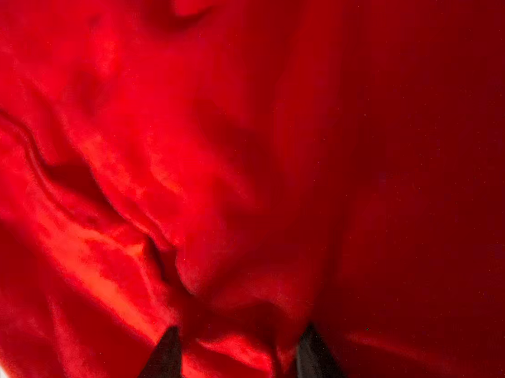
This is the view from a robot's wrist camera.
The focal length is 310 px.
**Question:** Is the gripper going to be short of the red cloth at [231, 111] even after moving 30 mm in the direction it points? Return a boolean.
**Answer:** false

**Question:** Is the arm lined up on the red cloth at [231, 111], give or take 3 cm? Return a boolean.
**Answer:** false

